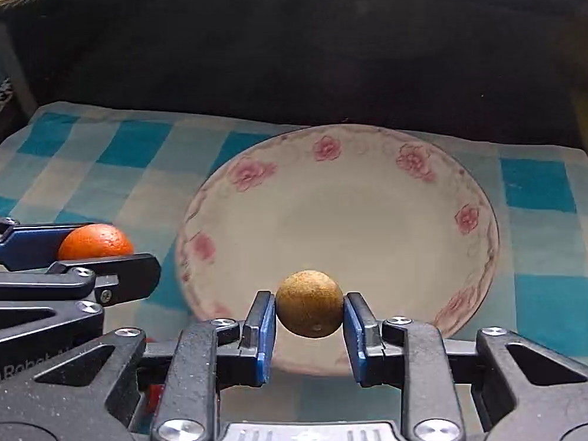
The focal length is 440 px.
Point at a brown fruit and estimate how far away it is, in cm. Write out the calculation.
Position in the image: (309, 303)
Endpoints: (309, 270), (309, 339)
Size in the image = 339 − 270 = 69 px
Real size ≈ 2.2 cm
Depth = focal length × real size ÷ size in the image = 440 × 2.2 ÷ 69 = 14.0 cm
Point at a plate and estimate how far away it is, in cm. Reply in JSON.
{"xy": [478, 211], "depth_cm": 24.3}
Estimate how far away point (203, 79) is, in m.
0.354
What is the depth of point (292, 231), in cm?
27.5
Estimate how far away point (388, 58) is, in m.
0.306
